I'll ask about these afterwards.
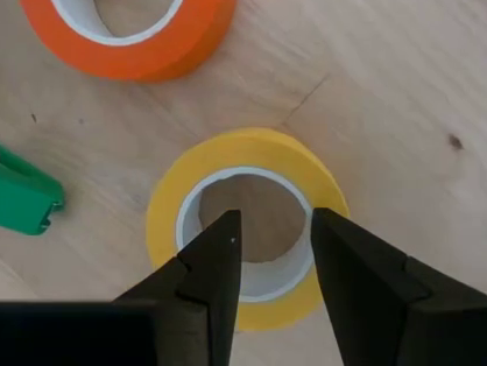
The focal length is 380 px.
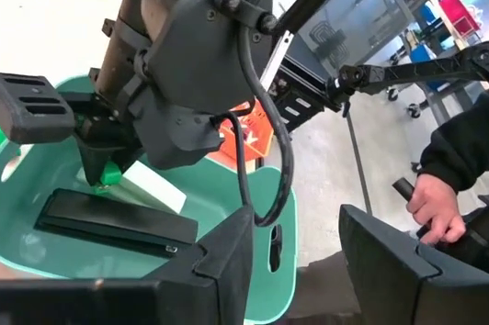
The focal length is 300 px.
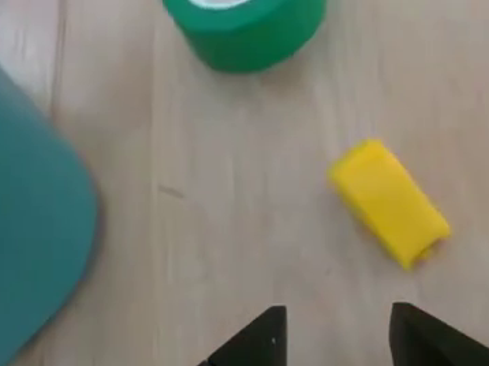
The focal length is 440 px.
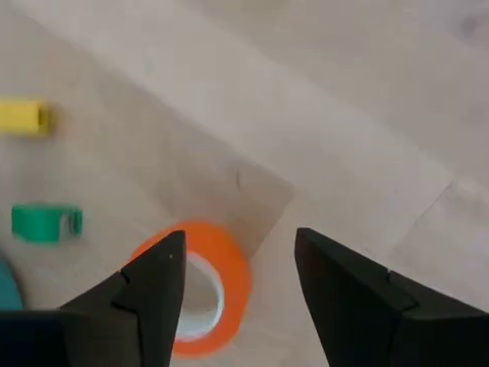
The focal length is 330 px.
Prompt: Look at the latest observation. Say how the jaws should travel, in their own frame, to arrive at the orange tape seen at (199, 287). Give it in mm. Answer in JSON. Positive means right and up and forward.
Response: {"right_mm": -15, "up_mm": -59, "forward_mm": 53}

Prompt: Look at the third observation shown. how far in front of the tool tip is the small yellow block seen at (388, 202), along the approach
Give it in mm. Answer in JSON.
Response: {"estimate_mm": 27}

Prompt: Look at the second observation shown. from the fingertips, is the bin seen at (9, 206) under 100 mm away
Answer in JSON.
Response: {"estimate": false}

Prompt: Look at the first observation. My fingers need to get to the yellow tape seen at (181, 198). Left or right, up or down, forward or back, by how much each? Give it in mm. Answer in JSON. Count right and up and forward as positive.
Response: {"right_mm": -26, "up_mm": 10, "forward_mm": -5}

